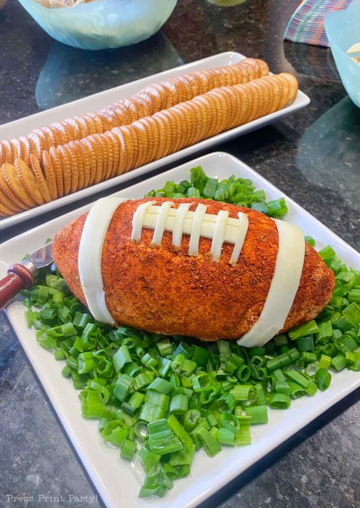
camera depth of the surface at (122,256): 46 cm
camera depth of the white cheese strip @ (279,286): 45 cm
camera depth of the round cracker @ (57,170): 57 cm
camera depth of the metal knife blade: 51 cm
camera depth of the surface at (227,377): 46 cm
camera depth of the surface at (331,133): 71 cm
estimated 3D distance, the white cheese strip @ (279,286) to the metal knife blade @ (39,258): 18 cm
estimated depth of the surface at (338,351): 47 cm
